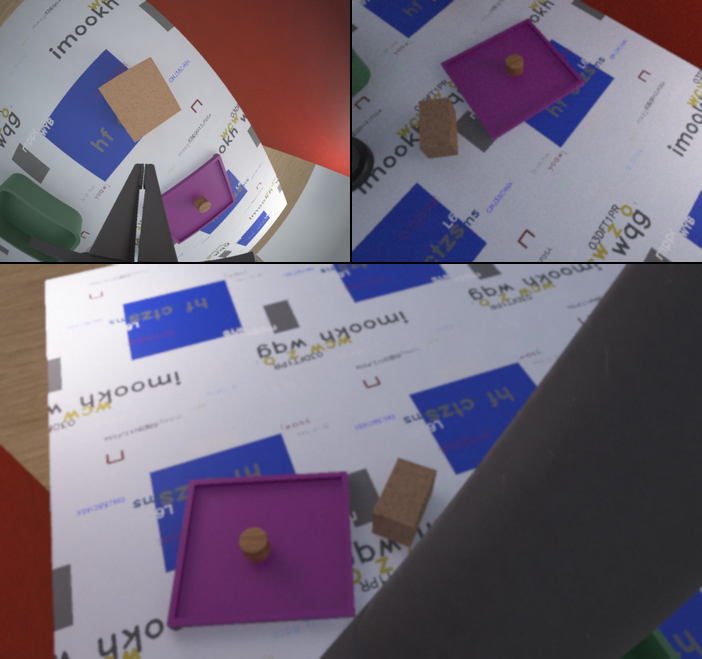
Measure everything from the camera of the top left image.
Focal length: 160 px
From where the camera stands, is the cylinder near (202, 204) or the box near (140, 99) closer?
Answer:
The box
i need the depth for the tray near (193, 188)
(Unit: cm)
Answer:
32.3 centimeters
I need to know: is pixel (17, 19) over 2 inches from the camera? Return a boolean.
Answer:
True
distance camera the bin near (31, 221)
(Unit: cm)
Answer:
19.0 centimeters
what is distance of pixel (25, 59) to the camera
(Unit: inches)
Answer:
5.9 inches
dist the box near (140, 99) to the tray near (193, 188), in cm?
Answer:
23.6 centimeters
